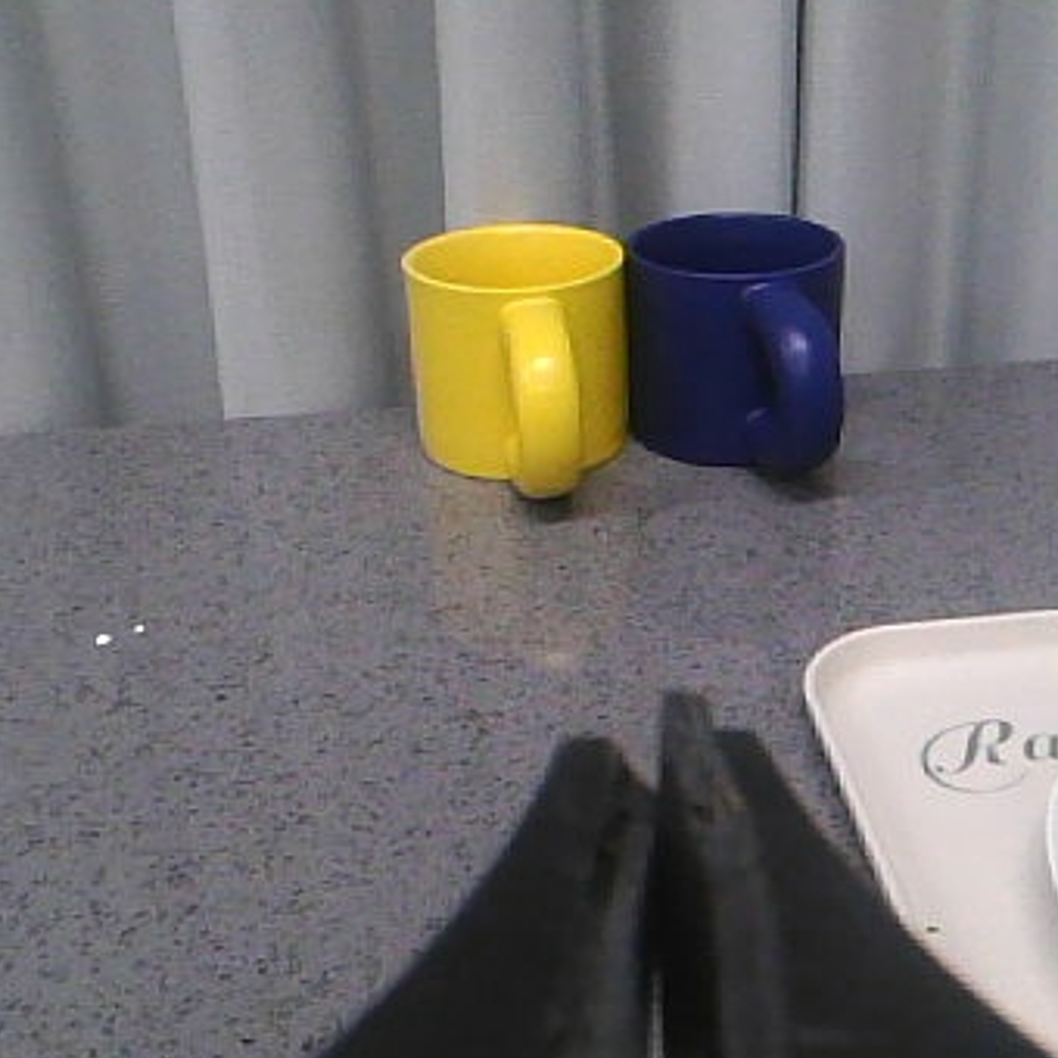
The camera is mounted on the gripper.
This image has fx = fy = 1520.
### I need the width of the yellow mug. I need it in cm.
Maybe 8.4 cm.

